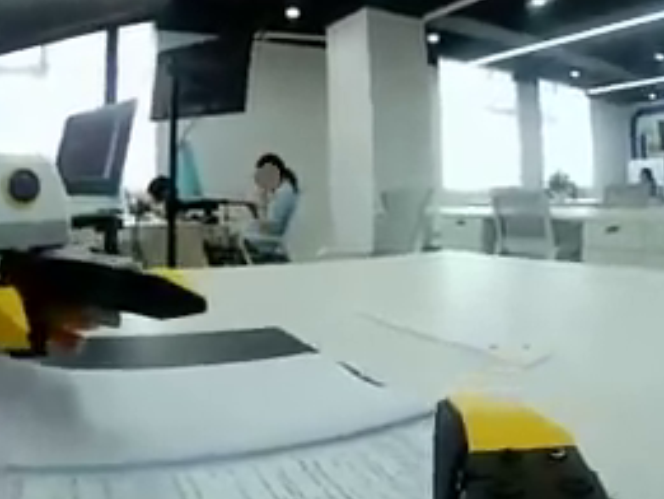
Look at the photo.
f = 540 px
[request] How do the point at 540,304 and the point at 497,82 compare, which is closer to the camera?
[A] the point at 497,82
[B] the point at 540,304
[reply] [B] the point at 540,304
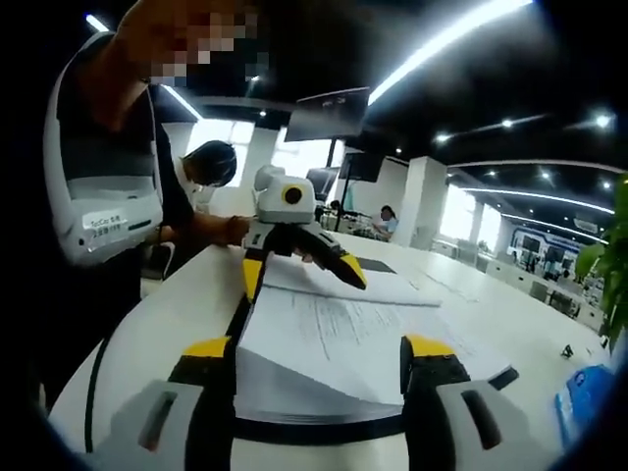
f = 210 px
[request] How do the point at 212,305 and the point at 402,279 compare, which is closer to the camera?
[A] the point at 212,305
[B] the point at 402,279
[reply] [A] the point at 212,305
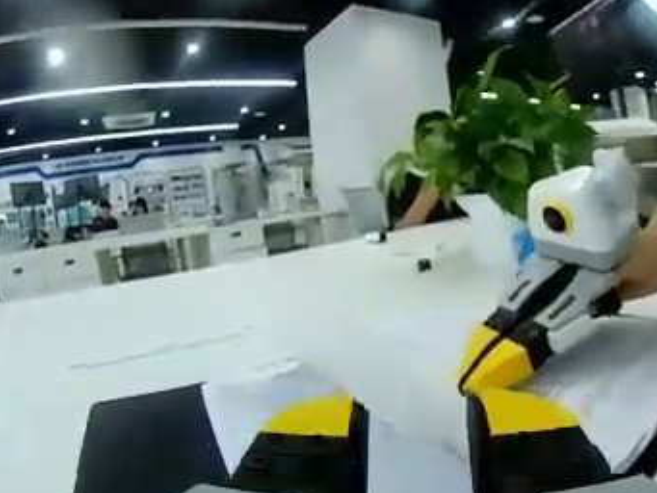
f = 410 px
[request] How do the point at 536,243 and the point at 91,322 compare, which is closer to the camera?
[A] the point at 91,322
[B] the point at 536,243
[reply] [B] the point at 536,243
